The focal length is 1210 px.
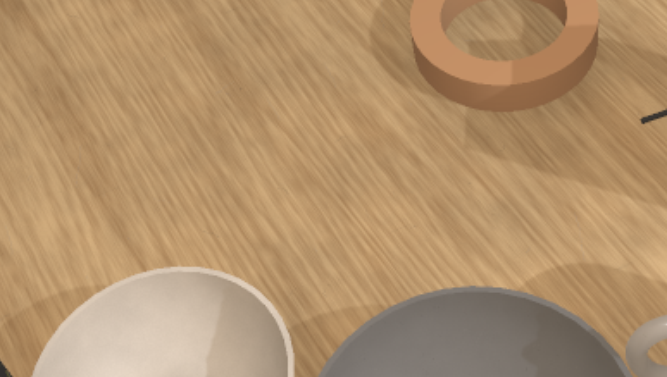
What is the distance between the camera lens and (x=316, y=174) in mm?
695

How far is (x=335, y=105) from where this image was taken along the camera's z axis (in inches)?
28.51

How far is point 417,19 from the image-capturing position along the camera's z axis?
723 millimetres

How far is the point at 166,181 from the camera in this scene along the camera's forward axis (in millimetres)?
708

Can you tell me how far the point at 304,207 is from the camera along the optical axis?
68.3 centimetres
